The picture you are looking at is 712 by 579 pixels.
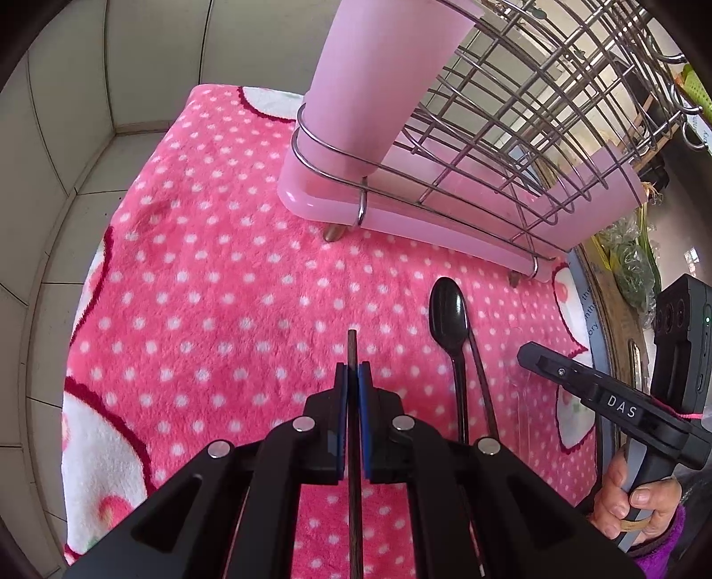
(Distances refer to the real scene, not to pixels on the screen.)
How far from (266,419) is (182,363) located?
5.3 cm

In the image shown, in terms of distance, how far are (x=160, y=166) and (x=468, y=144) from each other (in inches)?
8.04

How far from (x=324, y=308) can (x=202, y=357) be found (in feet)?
0.249

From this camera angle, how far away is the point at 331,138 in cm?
12.7

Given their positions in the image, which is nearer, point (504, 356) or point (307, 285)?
point (307, 285)

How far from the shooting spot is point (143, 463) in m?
0.090

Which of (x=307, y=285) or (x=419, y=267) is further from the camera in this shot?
(x=419, y=267)

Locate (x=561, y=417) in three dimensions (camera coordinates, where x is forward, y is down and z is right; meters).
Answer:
(0.208, 0.123, 0.220)

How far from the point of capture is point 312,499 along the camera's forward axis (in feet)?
0.386

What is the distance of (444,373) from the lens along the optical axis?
6.94 inches

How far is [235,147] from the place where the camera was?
179 millimetres

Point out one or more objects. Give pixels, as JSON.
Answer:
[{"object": "dark chopstick", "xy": [351, 351]}, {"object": "wire rack", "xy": [489, 133]}]

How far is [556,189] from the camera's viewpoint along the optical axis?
17.9 centimetres

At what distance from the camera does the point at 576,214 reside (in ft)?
0.545

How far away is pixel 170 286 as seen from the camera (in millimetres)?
131

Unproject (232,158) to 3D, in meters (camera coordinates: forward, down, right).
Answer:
(0.174, -0.109, -0.092)

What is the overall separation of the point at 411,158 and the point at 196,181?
16.3 cm

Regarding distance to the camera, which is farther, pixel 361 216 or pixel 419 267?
pixel 419 267
